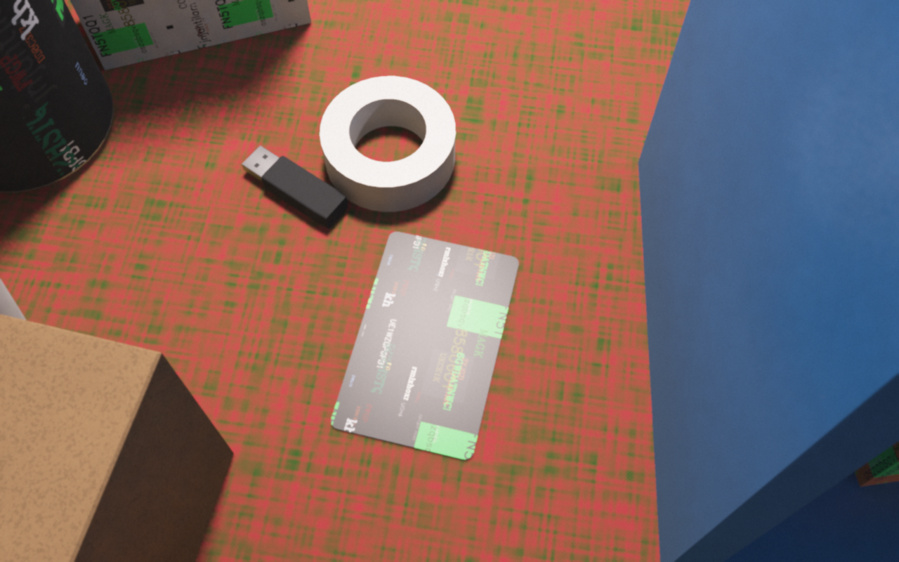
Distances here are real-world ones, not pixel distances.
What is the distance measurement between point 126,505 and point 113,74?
234 millimetres

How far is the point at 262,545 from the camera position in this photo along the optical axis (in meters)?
0.321

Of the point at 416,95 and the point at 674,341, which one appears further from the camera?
the point at 416,95

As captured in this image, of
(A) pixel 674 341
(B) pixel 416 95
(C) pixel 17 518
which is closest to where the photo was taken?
(C) pixel 17 518

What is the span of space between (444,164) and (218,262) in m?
0.099

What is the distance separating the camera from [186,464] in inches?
11.37

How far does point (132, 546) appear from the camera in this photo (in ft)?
0.853

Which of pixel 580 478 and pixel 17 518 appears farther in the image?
pixel 580 478

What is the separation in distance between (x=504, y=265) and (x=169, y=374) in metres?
0.153

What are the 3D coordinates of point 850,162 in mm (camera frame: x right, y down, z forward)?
(75, -22, 173)

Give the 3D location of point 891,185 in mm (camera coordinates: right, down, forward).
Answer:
(74, -16, 155)

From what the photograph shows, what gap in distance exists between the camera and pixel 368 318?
0.360 m

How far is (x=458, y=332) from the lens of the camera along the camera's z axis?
0.357 metres

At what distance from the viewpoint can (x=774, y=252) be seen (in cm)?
21.3

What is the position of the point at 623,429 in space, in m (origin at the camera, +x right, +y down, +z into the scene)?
(0.064, 0.055, 0.340)

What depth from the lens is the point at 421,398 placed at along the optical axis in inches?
13.58

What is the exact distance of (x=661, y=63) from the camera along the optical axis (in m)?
0.418

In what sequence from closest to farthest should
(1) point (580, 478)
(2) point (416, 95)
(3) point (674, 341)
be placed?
1. (3) point (674, 341)
2. (1) point (580, 478)
3. (2) point (416, 95)

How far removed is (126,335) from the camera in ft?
1.172

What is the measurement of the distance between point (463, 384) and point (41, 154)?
191mm

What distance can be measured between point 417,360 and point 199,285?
9.3 centimetres

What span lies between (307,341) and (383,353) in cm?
3.0

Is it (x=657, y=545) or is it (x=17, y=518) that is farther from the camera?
(x=657, y=545)
